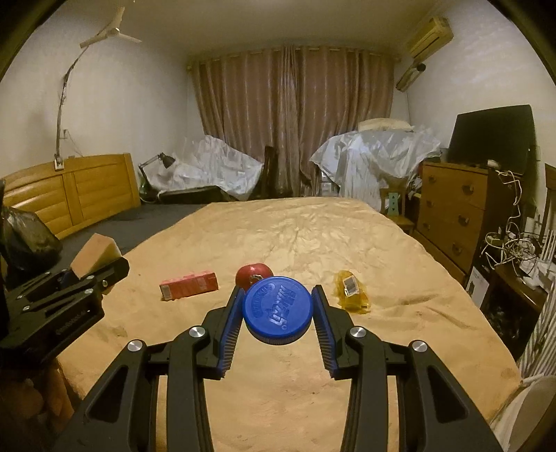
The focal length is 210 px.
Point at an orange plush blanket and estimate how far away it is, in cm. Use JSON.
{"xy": [313, 236], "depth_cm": 74.6}
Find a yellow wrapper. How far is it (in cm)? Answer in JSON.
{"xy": [352, 291], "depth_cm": 35.8}
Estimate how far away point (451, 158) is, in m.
1.17
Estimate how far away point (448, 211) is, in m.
1.09
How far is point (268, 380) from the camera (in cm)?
23.2
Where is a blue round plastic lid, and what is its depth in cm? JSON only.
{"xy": [277, 309], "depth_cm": 9.8}
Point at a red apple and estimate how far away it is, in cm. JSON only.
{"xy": [252, 273], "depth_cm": 39.4}
